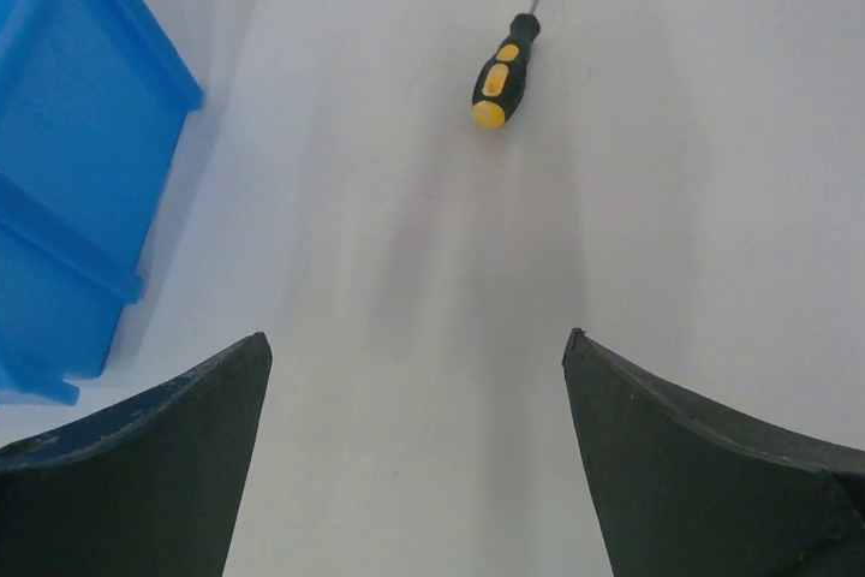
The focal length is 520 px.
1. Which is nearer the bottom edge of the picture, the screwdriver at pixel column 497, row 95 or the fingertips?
The fingertips are closer to the bottom edge than the screwdriver at pixel column 497, row 95.
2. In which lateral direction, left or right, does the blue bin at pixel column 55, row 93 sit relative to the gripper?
The answer is left.
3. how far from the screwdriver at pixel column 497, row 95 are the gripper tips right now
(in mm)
approx 162 millimeters
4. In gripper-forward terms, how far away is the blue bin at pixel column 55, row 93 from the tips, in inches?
Around 4.8 inches to go.
